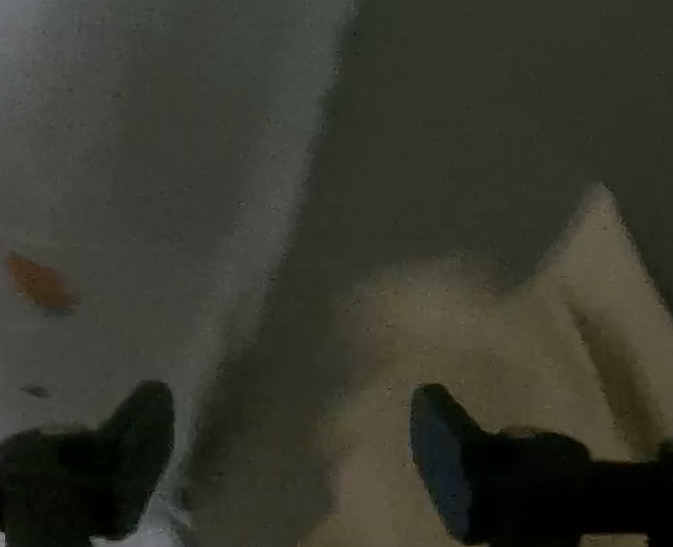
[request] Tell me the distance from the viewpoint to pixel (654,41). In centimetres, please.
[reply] 19.5 cm
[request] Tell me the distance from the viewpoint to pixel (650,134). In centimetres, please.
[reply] 20.0 cm
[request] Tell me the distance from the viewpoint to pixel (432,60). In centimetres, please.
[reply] 31.1 cm
